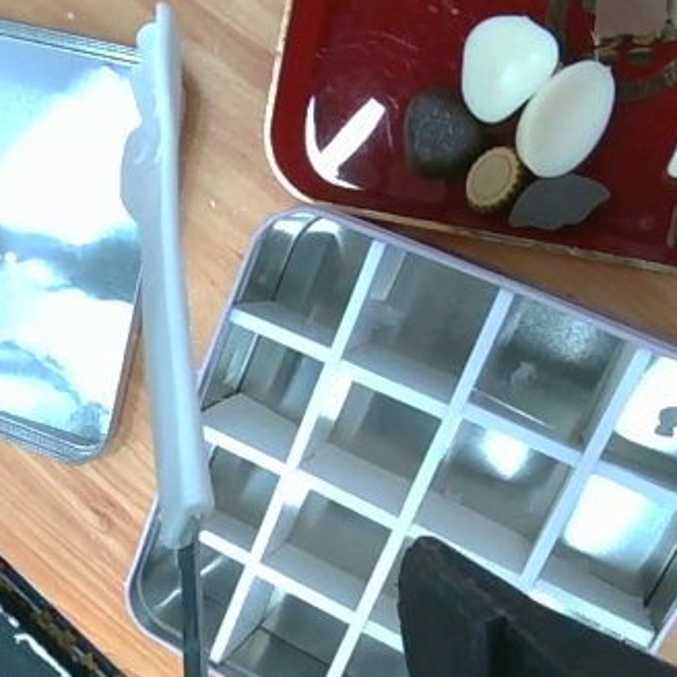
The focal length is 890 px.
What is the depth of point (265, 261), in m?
0.335
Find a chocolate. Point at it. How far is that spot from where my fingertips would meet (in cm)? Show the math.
Where the fingertips would meet: pixel (172, 544), depth ≈ 14.9 cm
Chocolate: pixel (444, 133), depth ≈ 32.0 cm
Forward = object depth - fingertip depth = 32.0 - 14.9 = 17.1 cm
Right of the fingertips ≈ 9.2 cm
Down from the fingertips ≈ -12.8 cm
Distance = √(forward² + right² + down²) = √(17.1² + 9.2² + (-12.8)²) = 23.3 cm
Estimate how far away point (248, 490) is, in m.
0.373
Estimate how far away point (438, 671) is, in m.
0.118
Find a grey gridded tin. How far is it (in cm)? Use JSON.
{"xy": [438, 405], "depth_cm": 30.5}
